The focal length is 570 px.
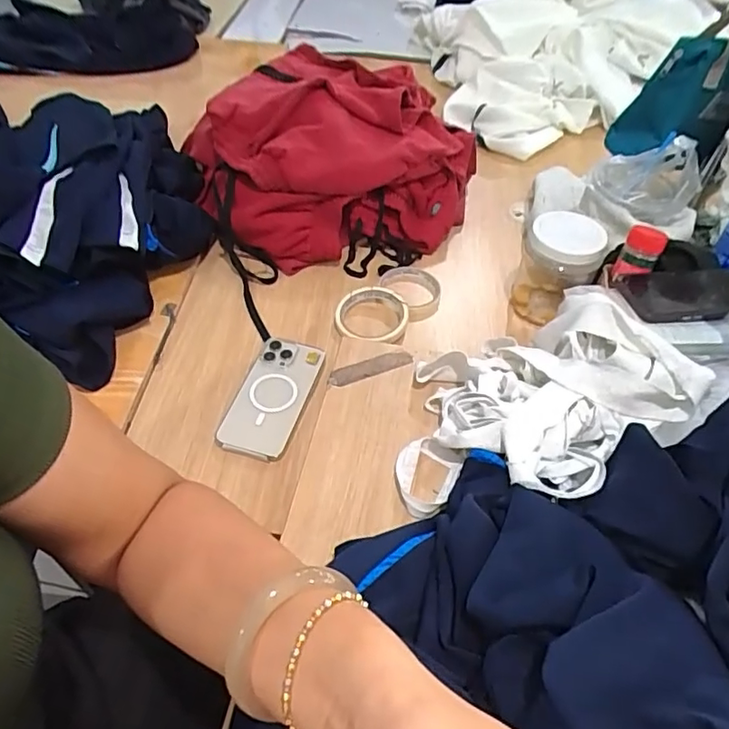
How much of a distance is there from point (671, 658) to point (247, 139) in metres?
0.740

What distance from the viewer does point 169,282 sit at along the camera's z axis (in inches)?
29.76

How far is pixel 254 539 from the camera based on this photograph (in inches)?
12.03

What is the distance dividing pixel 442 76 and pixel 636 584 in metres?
1.134

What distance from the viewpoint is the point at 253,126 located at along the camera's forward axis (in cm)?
78.8

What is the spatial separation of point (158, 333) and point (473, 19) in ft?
3.240

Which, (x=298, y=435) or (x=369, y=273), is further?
(x=369, y=273)

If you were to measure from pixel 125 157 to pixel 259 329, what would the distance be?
0.937 feet

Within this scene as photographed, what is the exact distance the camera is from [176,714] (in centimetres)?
44.2

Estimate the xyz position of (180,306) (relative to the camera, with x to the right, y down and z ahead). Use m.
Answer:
(-0.243, -0.076, 0.749)

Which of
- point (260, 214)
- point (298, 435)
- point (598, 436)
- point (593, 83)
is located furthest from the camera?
point (593, 83)

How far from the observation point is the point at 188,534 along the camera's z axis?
317 mm

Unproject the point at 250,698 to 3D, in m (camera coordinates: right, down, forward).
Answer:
(-0.050, 0.148, 0.250)

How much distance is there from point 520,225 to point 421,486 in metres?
0.558

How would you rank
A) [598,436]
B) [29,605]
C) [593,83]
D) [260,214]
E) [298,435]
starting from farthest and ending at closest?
[593,83]
[260,214]
[298,435]
[598,436]
[29,605]

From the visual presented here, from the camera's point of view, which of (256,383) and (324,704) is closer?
(324,704)

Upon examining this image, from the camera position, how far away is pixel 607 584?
38.9cm

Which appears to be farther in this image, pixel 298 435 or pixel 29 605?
pixel 298 435

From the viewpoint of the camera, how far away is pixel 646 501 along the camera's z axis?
0.457m

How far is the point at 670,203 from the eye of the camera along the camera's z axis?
0.723 m

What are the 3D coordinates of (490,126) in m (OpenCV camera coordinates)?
(0.237, -0.449, 1.068)

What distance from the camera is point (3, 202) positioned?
667mm

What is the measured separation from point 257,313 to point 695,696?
60.0 centimetres
